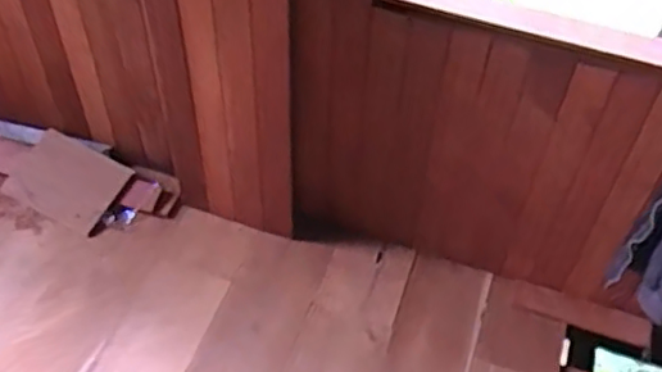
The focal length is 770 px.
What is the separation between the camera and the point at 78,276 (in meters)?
1.546

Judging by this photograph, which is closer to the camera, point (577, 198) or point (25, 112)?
point (577, 198)

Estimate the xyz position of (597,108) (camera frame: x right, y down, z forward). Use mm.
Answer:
(420, -122, 1184)

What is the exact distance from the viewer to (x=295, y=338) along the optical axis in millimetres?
1489

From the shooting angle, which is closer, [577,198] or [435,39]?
[435,39]

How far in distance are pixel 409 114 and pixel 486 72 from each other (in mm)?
191

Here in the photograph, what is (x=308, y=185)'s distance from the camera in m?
1.546

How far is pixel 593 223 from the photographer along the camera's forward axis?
1.368m

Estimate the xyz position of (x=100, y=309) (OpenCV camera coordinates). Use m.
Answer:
(-0.433, 0.233, 1.508)

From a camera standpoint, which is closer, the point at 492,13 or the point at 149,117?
the point at 492,13

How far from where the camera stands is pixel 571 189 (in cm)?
132.6

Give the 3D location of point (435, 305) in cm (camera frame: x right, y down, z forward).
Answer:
(21.2, 24.1, 155.3)

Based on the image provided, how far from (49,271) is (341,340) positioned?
582 millimetres

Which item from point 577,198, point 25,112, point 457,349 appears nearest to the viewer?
point 577,198

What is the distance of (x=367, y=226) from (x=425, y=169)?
20.6cm

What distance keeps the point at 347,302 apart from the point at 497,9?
2.244ft

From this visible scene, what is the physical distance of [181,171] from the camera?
5.446 feet

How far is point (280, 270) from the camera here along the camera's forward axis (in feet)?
5.122

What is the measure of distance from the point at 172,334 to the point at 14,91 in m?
0.594

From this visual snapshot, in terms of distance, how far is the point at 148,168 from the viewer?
166.4cm

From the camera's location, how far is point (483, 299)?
154.7 centimetres

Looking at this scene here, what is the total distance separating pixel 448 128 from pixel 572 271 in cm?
41.0

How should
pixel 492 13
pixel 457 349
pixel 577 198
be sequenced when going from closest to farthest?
pixel 492 13 < pixel 577 198 < pixel 457 349
